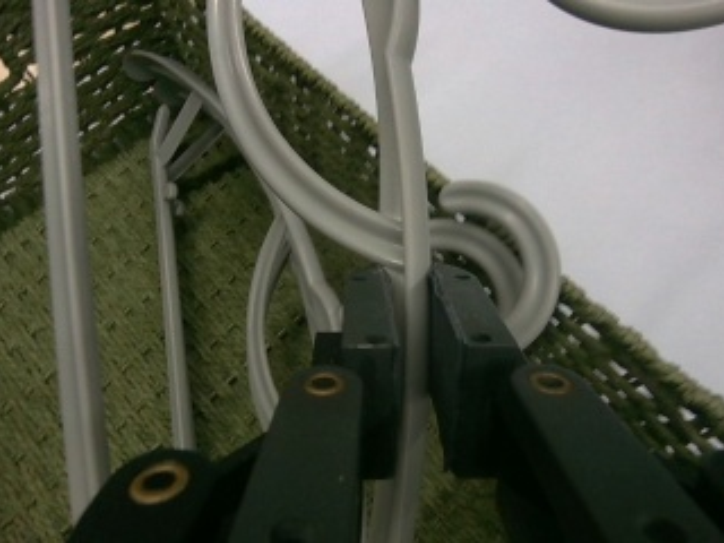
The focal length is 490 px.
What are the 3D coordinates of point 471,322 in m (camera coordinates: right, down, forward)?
(0.017, 0.008, 0.075)

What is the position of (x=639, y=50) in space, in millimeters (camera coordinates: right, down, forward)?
(214, -170, 374)

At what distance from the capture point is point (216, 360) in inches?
10.68

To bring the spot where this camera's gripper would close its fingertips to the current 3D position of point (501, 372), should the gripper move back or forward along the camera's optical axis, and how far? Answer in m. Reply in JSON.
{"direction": "back", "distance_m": 0.044}

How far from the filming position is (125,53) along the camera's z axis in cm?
29.5

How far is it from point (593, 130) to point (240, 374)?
0.289 m

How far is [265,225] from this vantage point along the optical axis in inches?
11.93

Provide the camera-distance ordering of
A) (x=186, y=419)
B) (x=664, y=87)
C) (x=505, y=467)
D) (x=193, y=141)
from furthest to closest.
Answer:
(x=664, y=87)
(x=193, y=141)
(x=186, y=419)
(x=505, y=467)

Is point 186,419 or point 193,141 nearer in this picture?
point 186,419

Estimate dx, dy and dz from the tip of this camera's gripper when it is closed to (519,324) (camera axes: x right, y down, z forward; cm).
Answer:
(4.1, 1.0, 4.8)

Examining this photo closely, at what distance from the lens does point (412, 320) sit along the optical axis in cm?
8.7

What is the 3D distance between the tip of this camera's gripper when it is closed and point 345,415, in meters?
0.057

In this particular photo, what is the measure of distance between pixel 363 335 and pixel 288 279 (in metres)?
0.222

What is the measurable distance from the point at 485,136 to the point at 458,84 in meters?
0.048

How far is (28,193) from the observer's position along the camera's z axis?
305mm

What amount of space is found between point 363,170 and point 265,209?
0.346 feet

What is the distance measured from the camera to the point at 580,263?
0.307 metres

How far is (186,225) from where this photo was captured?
11.91 inches

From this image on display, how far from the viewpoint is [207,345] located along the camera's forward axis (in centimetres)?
27.4

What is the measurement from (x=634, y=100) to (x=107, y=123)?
1.207 ft

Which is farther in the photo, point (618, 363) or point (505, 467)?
point (618, 363)

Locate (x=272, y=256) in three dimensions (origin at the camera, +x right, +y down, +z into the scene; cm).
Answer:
(-4.3, -0.7, 24.0)

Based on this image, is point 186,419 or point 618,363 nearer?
point 618,363

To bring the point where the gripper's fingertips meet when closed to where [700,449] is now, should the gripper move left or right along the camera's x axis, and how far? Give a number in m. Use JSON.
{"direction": "right", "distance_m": 0.108}

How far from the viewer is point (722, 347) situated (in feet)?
0.949

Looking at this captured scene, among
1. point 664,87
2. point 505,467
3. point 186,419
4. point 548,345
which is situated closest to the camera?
point 505,467

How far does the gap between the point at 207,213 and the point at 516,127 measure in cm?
21.9
